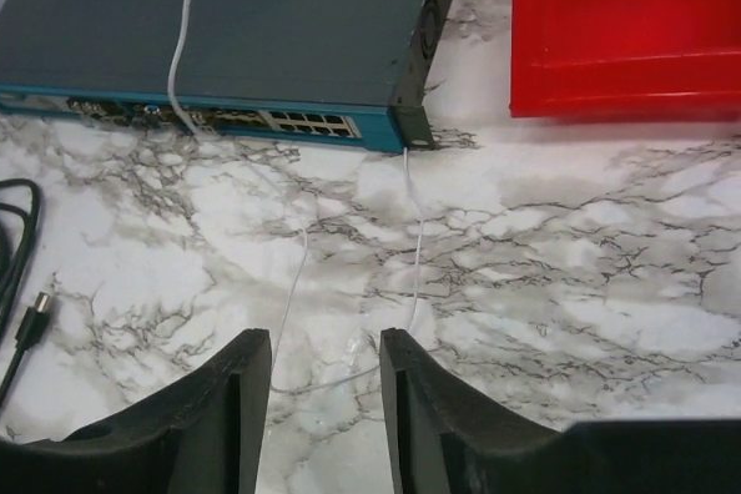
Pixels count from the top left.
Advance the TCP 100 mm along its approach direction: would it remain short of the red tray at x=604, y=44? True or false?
true
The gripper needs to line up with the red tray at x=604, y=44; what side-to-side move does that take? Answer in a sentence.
I need to move sideways to line up with the red tray at x=604, y=44, and the move is 161 mm right.
